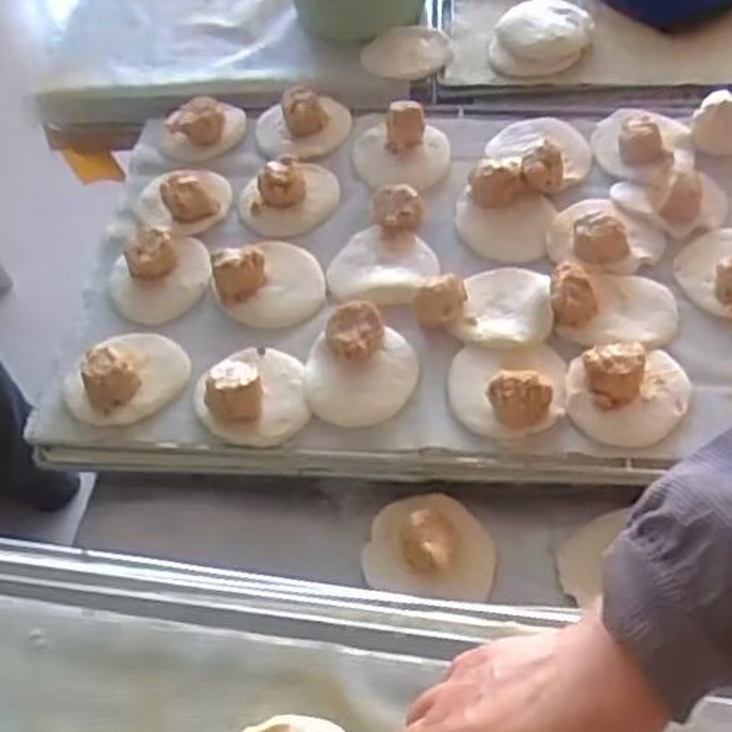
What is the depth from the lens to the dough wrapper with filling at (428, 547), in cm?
61.2
